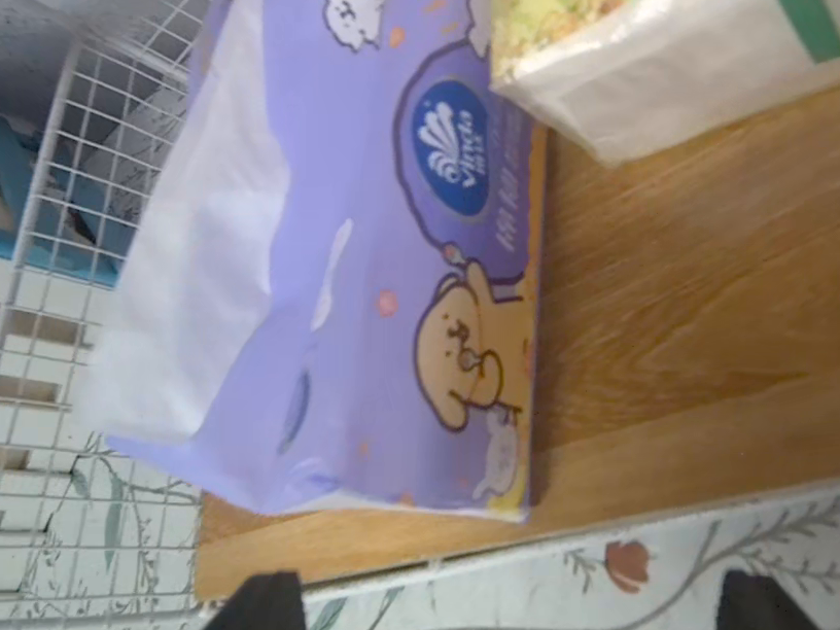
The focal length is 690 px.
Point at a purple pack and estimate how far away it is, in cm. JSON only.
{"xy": [313, 369], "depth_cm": 12.9}
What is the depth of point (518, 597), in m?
0.167
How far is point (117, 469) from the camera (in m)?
0.328
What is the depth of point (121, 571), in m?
0.295
